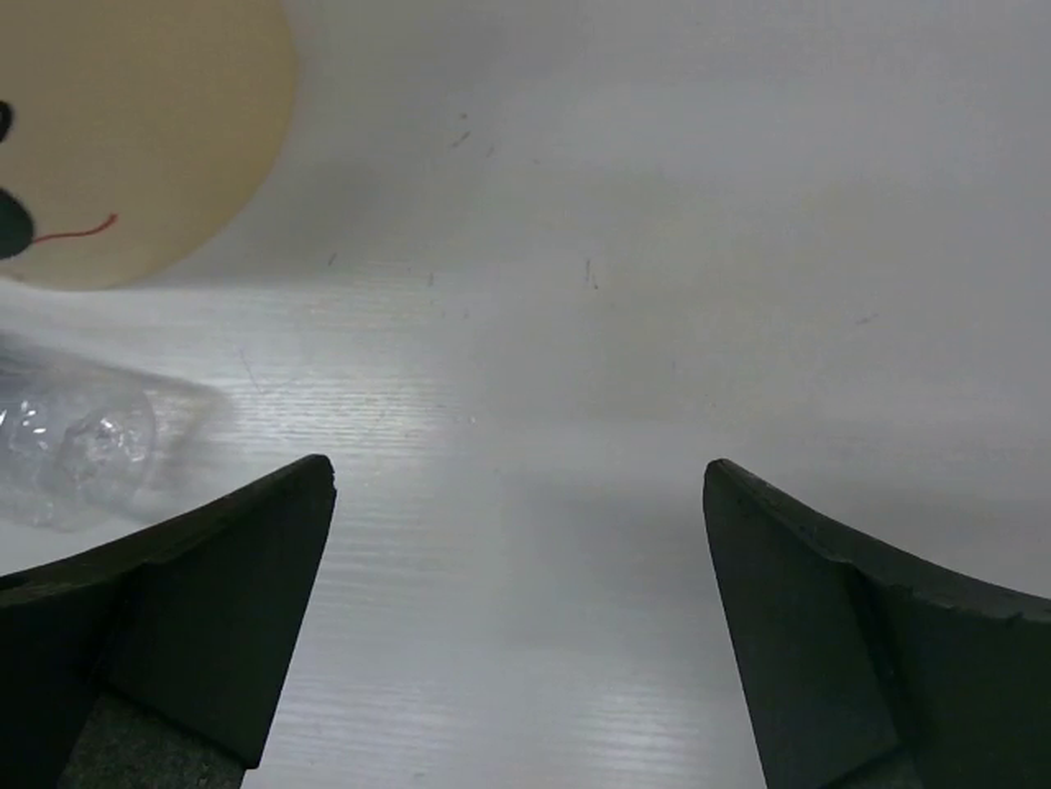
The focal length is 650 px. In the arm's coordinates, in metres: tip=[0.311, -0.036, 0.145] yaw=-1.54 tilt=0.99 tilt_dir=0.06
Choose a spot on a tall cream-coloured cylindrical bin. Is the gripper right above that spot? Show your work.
Tall cream-coloured cylindrical bin: pixel (148, 107)
Where the gripper would land: (542, 470)
Offset right in the picture ≈ -0.133 m
Offset up in the picture ≈ 0.125 m
Picture right, in the arm's axes = (cos(yaw), sin(yaw)) = (cos(-1.54), sin(-1.54)) = (0.031, -1.000)
Picture up, in the arm's axes = (-sin(yaw), cos(yaw)) = (1.000, 0.031)
Move = offset right · picture right + offset up · picture up = -0.133 · (0.031, -1.000) + 0.125 · (1.000, 0.031) = (0.121, 0.137) m
Target = tip + move = (0.311, -0.036) + (0.121, 0.137) = (0.432, 0.101) m
Length of the move = √(0.121² + 0.137²) = 0.183 m
Lined up (within 0.02 m)? 0.183 ≥ 0.02, so no
